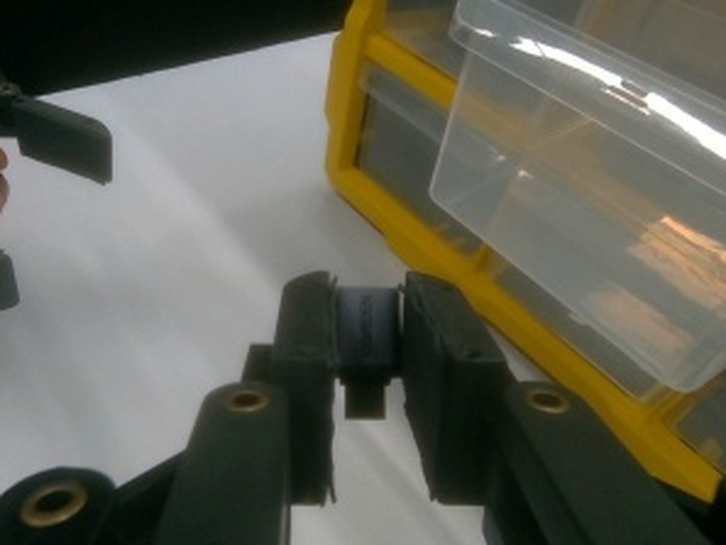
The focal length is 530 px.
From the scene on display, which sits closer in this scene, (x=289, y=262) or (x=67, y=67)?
(x=289, y=262)

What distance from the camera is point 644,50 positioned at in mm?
206

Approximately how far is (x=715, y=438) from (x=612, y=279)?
0.475ft

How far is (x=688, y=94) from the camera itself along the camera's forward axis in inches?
5.00

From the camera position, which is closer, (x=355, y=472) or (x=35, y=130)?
(x=35, y=130)

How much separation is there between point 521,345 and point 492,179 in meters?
0.151

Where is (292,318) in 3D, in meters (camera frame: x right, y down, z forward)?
(-0.011, 0.007, 0.083)

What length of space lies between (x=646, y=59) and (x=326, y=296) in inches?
7.18

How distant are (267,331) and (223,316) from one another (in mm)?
28

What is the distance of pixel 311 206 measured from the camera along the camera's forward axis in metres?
0.386

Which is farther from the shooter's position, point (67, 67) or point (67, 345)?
point (67, 67)

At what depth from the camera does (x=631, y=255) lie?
0.557 ft

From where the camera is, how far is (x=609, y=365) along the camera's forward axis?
0.960 feet

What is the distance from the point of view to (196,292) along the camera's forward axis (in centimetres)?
31.4

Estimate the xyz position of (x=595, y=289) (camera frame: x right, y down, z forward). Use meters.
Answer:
(0.076, 0.006, 0.181)

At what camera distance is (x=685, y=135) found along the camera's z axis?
129 mm

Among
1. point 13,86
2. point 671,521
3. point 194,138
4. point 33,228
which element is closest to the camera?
point 671,521

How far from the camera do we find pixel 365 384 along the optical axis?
0.089 meters

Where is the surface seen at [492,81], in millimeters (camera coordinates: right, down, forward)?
(42, -63, 180)

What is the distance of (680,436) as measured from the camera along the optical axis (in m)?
0.275

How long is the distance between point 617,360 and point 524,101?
17.2 centimetres

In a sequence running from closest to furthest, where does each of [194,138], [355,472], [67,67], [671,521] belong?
[671,521]
[355,472]
[194,138]
[67,67]

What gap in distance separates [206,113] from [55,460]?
1.014 ft
